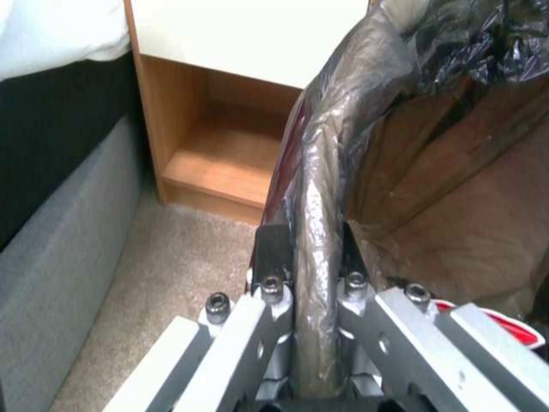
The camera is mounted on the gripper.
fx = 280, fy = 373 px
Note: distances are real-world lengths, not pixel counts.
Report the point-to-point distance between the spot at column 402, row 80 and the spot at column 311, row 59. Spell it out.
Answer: thirty-one centimetres
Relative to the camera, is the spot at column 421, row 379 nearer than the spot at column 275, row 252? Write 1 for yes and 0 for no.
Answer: 1
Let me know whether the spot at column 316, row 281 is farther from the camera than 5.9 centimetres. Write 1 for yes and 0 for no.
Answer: 1
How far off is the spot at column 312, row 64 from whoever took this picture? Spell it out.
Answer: forty-one centimetres
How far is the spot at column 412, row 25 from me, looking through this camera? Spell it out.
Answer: thirteen centimetres
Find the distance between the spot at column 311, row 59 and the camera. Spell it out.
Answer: forty-one centimetres
